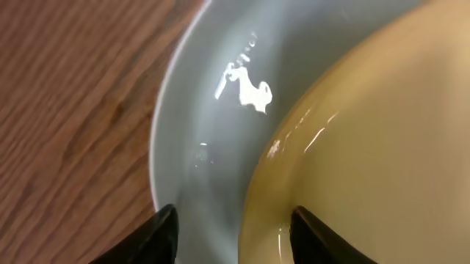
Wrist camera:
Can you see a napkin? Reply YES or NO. NO.
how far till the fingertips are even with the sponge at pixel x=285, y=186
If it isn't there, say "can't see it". can't see it
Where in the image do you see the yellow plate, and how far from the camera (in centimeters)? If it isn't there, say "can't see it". x=382, y=161, 9.2 cm
